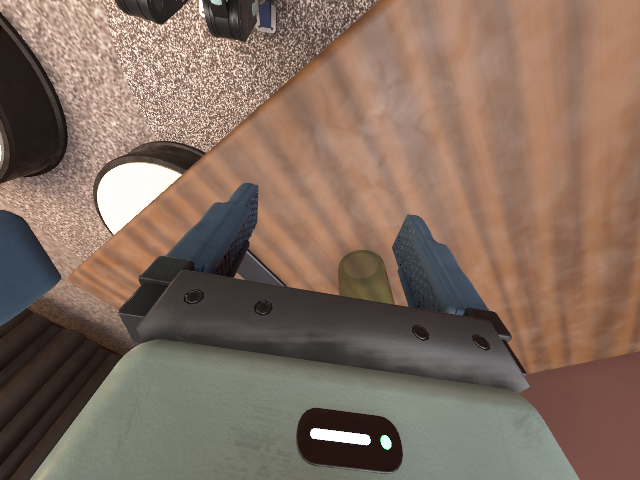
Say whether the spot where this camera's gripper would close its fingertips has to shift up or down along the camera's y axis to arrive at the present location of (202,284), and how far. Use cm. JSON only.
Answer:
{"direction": "down", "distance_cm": 2.6}

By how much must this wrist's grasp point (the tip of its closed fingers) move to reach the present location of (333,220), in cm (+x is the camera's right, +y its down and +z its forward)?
(1.3, -1.4, 18.7)

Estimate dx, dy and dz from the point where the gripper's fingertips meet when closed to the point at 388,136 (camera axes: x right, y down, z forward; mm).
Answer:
(74, -107, 118)

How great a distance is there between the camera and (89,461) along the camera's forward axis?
0.110ft

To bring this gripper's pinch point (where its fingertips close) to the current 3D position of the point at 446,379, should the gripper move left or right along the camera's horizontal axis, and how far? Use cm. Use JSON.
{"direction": "right", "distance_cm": 2.4}

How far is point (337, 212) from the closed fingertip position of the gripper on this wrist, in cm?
18.2

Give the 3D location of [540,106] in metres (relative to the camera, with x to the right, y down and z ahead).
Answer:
(0.235, -0.142, 0.247)

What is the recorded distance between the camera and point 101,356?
1.894 m

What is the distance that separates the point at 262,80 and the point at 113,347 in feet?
9.156

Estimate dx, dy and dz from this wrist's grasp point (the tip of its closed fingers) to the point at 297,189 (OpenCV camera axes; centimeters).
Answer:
(-3.7, -5.4, 16.1)

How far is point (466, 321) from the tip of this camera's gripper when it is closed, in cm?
9.9

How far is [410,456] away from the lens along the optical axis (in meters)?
0.041

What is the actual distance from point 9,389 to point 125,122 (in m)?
1.825

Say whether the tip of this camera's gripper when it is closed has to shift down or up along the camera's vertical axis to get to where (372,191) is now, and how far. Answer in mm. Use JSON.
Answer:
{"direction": "up", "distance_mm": 51}

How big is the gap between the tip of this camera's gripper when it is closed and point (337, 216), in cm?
18.5

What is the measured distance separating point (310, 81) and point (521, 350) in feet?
2.175

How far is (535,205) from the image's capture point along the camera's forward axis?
12.26 inches

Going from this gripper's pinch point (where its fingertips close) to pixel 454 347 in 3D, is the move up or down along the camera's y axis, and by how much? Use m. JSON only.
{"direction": "down", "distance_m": 0.043}

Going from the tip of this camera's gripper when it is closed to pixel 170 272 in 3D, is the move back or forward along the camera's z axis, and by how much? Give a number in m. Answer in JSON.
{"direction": "back", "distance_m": 0.079}

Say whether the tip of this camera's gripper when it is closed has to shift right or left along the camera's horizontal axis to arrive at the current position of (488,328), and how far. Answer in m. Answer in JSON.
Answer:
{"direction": "right", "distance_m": 0.044}
